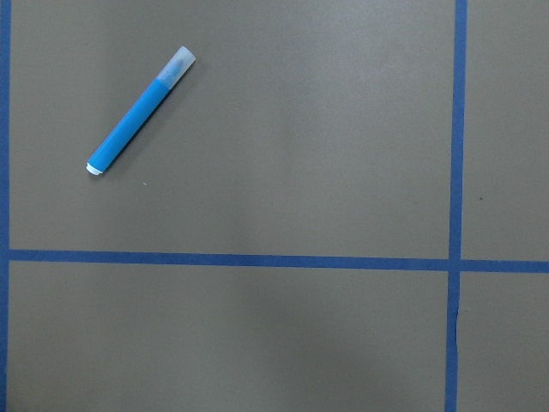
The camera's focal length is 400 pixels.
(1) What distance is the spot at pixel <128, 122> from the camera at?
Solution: 13.2 inches.
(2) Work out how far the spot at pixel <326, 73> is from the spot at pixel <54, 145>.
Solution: 9.7 inches.
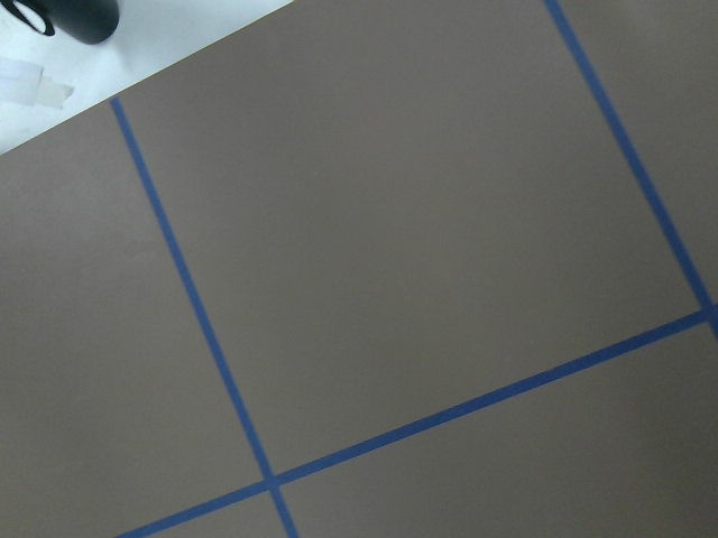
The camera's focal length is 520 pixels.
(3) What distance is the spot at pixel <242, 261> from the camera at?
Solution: 18.8 inches.
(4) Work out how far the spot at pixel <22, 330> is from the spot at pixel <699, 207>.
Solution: 24.5 inches.
